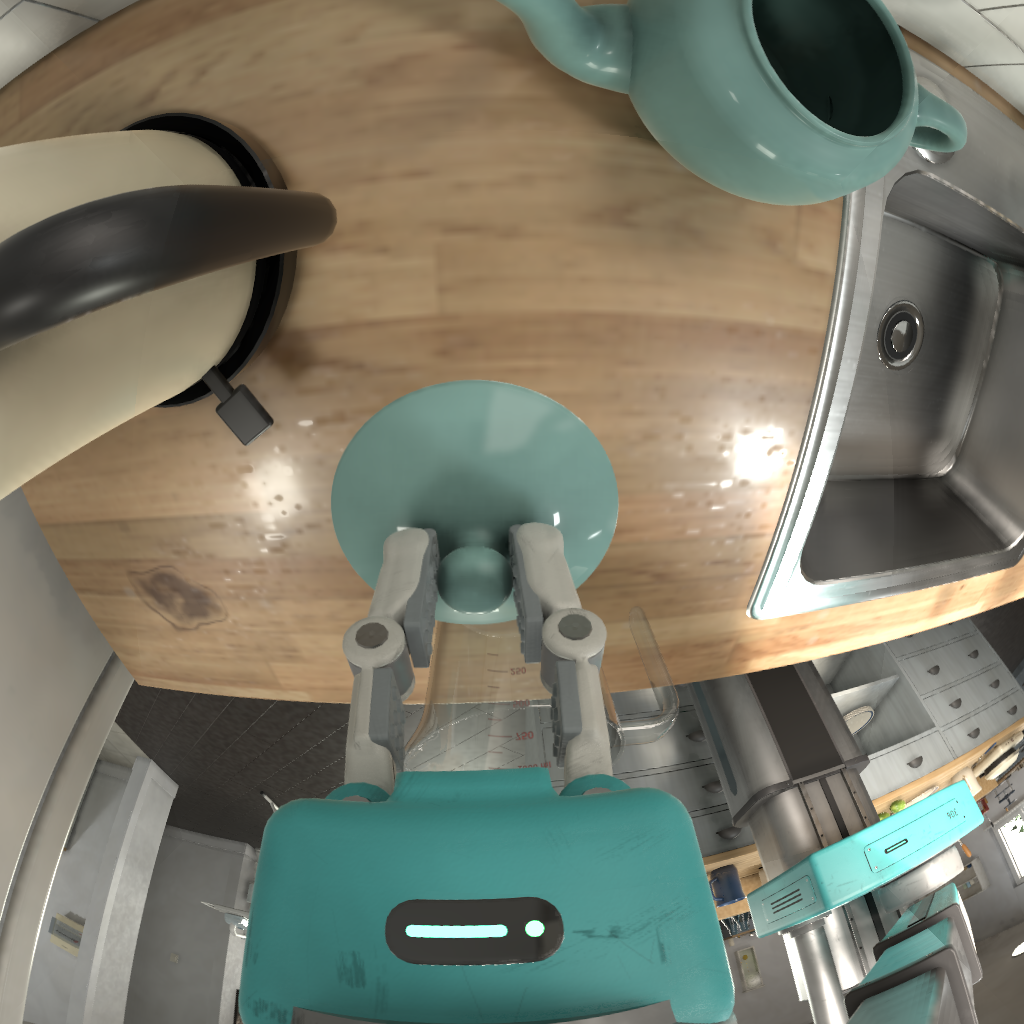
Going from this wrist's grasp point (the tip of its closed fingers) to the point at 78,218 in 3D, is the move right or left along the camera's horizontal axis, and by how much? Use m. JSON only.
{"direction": "left", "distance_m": 0.072}

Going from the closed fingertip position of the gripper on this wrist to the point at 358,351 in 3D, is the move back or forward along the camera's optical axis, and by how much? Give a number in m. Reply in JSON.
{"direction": "forward", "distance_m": 0.145}

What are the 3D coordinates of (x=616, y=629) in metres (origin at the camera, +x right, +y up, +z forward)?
(0.091, -0.102, 0.408)

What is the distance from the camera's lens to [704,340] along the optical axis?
0.271m

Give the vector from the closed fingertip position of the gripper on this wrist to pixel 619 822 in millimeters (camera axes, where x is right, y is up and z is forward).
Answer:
(22, -21, -70)

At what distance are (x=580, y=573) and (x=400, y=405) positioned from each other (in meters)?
0.075

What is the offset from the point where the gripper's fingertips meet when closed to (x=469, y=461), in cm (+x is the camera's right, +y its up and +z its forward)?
(-0.1, 2.9, 0.2)

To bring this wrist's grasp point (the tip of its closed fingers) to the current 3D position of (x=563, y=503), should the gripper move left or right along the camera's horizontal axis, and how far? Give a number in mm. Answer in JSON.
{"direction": "right", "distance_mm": 23}

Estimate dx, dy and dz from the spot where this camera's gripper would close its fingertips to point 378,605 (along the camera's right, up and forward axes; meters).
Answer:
(-0.019, -0.004, -0.019)

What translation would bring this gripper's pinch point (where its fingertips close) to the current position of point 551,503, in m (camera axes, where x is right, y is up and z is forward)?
(0.020, 0.018, 0.010)

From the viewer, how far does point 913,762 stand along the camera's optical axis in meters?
1.153

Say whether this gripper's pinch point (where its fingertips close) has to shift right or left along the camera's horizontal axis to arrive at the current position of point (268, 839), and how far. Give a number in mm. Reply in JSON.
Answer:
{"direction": "left", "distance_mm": 21}

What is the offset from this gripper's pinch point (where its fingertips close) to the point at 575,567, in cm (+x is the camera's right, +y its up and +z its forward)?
(2.9, -0.1, 2.8)

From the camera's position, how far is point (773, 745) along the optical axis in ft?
2.578

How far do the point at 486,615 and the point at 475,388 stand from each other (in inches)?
2.95

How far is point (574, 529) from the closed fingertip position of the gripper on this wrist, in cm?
3.4

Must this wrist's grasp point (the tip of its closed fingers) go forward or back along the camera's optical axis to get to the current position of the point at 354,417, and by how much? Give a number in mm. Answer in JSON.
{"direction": "forward", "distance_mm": 168}

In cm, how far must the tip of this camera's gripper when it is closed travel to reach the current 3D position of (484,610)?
0.9

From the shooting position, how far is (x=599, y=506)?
13.7 cm

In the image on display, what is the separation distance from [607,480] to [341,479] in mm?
74
